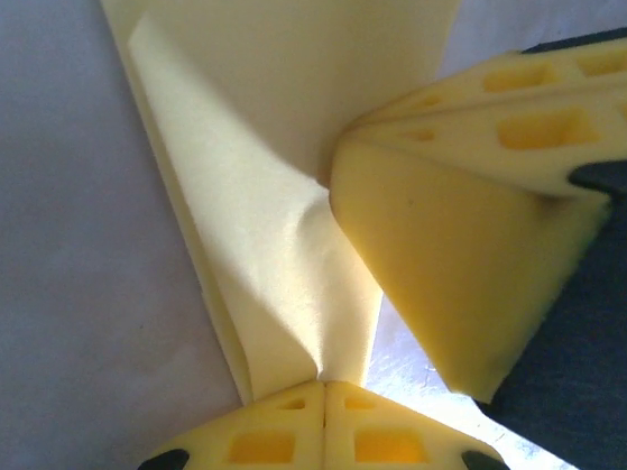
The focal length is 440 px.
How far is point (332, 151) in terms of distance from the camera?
0.242 feet

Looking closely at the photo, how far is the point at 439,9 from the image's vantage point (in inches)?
3.05

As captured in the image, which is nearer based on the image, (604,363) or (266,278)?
(604,363)

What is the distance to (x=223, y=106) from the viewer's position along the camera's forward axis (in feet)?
0.20

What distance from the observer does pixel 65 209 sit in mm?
55

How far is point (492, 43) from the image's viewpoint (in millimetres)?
88

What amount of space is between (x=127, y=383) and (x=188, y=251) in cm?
2.3

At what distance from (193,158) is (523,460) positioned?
186 millimetres

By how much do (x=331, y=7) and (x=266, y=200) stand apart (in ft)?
0.10

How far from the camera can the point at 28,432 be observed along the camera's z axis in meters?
0.06

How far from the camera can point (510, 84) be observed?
2.79 inches

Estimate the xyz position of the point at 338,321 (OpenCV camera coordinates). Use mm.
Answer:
(5, 17, 88)

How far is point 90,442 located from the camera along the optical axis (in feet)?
0.22

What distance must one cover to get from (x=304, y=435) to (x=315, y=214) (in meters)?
0.04

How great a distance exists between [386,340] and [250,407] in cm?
3.6

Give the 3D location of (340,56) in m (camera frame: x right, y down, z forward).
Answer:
(0.004, -0.028, 0.069)

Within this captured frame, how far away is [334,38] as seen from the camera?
0.222 feet

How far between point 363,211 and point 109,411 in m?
0.05

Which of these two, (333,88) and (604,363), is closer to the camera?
(604,363)

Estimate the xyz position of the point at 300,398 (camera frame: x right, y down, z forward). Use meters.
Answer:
(-0.002, 0.030, 0.082)
